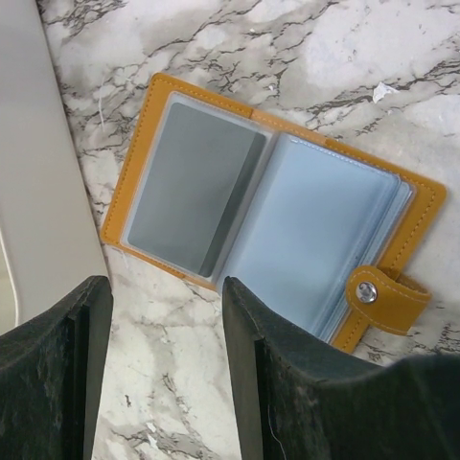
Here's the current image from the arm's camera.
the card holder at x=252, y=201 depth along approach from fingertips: 73 millimetres
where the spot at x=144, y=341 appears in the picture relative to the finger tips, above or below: below
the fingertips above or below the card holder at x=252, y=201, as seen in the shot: below
